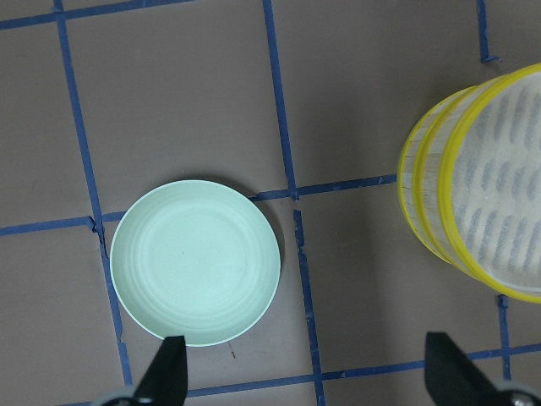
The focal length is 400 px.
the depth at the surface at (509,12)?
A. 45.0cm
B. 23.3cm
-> A
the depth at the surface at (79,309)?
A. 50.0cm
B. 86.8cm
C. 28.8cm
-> A
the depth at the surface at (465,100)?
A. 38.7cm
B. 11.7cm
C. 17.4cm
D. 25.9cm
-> A
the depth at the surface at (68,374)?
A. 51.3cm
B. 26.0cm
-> A
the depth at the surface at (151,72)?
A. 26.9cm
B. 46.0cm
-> B
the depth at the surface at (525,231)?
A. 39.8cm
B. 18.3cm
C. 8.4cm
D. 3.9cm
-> A
